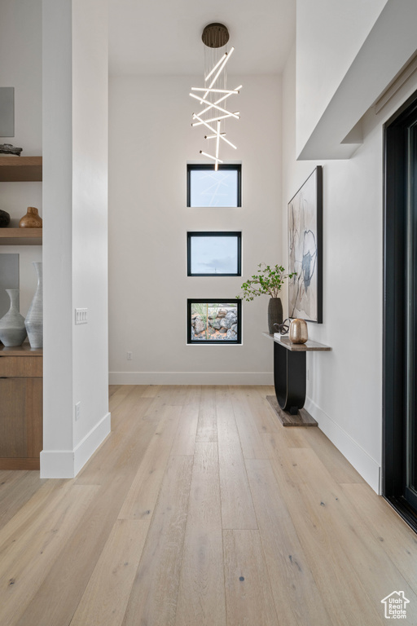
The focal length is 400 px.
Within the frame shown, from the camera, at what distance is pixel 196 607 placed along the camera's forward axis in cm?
134

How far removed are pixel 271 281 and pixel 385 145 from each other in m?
2.30

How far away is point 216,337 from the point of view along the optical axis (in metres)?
5.27

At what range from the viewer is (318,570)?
5.01 feet

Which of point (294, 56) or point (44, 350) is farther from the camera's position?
point (294, 56)

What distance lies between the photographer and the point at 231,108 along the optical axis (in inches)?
199

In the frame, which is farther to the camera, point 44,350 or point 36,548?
point 44,350

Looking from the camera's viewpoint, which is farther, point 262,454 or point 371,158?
point 262,454

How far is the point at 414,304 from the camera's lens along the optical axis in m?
1.98

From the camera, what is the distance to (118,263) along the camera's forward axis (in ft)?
16.8

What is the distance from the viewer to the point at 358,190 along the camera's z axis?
8.23ft

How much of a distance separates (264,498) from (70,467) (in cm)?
117

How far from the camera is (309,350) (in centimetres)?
309

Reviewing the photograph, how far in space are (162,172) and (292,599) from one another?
4.74m

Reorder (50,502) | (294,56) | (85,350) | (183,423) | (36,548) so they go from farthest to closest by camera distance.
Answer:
1. (294,56)
2. (183,423)
3. (85,350)
4. (50,502)
5. (36,548)

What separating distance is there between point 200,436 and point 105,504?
1.19 metres

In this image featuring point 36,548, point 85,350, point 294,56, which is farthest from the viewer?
point 294,56

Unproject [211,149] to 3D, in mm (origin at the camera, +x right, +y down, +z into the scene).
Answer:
(37, -2102, 5117)

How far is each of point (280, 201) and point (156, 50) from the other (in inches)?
89.1

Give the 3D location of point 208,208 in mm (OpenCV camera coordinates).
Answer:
(-5, -1352, 5137)

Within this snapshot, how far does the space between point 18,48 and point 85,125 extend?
2.70ft

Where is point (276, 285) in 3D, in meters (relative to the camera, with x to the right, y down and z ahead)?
(0.73, -0.29, 4.27)

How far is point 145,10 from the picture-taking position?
3.94 m
